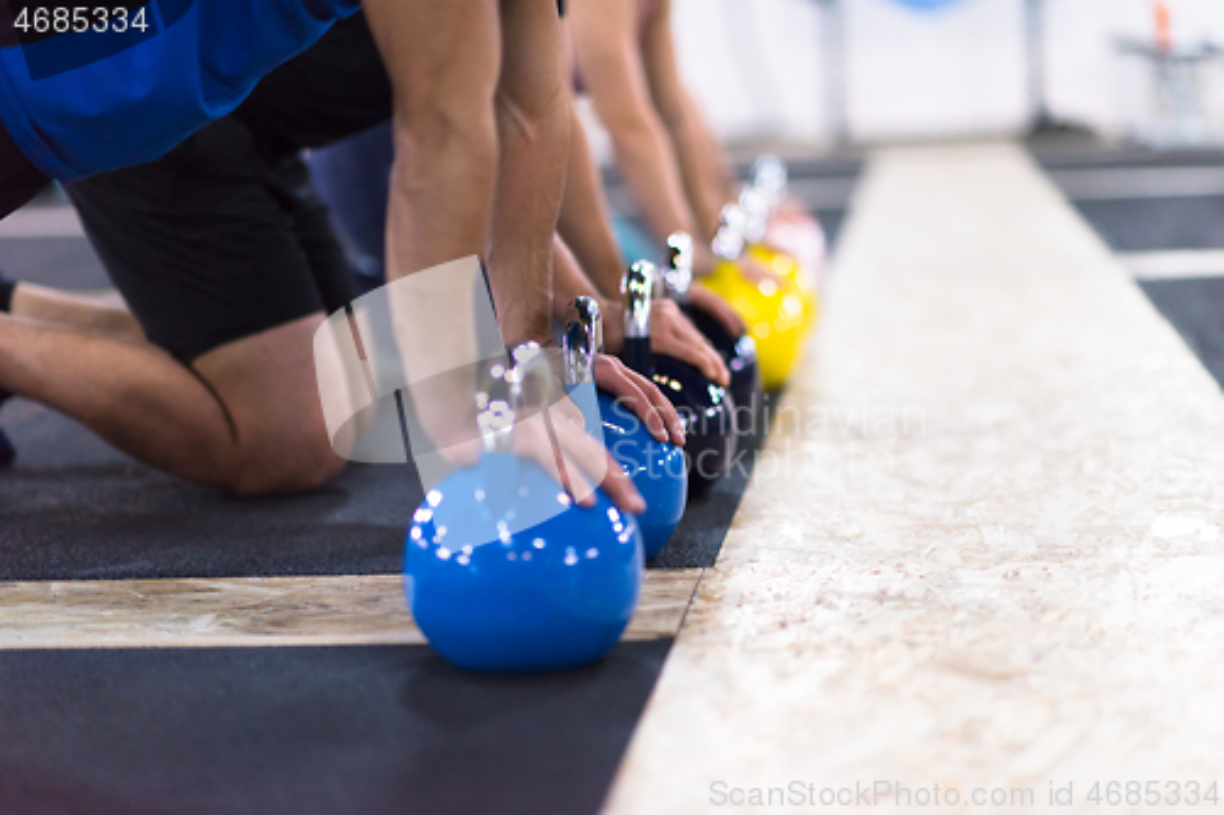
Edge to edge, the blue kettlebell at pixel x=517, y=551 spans 22.8 centimeters.
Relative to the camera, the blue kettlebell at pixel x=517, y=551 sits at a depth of 176.2 centimeters.
